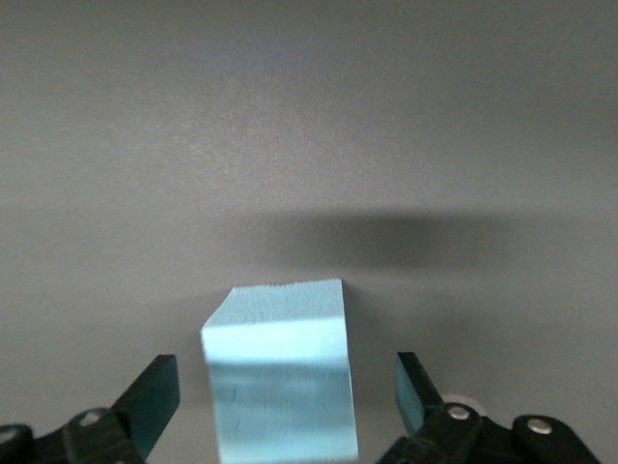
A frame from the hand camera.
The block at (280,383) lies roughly 0.02 metres from the fingertips.
